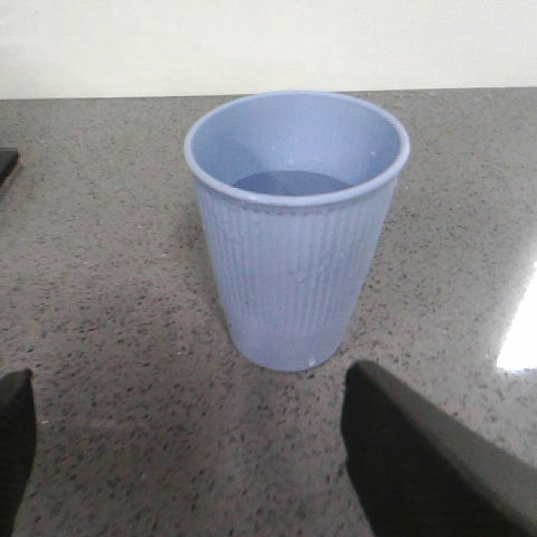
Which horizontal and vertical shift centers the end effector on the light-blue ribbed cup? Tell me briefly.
Correction is 3.6cm right and 0.3cm up.
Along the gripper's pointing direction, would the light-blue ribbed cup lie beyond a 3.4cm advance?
Yes.
